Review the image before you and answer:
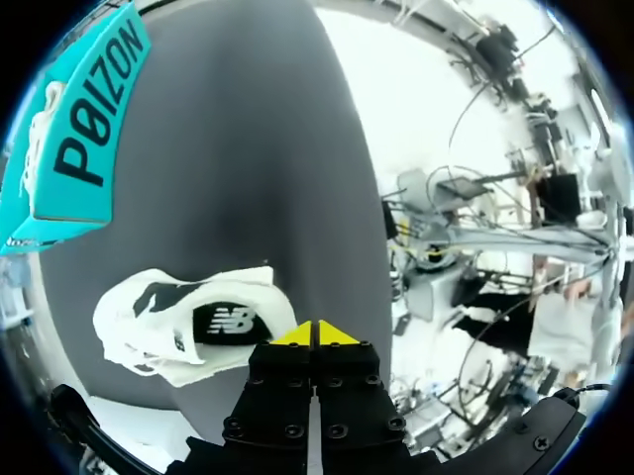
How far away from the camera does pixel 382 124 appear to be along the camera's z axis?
116.4 centimetres

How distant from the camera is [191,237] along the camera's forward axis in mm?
228

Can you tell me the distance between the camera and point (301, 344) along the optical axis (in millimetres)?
89

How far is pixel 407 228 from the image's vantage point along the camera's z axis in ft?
3.394

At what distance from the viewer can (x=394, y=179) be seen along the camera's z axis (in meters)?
1.128

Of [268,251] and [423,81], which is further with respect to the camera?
[423,81]

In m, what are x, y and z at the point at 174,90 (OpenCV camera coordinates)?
(-0.222, -0.239, 0.205)

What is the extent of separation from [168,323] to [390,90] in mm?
1763

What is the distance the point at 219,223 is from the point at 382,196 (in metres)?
0.951

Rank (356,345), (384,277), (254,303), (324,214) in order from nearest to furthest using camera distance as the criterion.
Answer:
(356,345)
(254,303)
(324,214)
(384,277)

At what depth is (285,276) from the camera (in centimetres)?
26.1

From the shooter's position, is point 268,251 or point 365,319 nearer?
point 268,251

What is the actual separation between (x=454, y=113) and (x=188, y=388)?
2.443m

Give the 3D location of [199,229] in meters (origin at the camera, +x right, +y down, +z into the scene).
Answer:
(-0.144, -0.017, 0.230)

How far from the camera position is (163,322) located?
0.139 metres

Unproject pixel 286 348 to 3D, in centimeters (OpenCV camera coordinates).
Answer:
(-1.3, 4.8, 8.5)

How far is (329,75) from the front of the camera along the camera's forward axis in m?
0.273

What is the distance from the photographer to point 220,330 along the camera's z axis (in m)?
0.199

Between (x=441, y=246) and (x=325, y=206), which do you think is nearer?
(x=325, y=206)

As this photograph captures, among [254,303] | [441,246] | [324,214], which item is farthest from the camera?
[441,246]

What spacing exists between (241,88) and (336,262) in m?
0.296

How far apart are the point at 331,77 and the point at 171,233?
0.344 meters

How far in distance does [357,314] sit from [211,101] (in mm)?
381
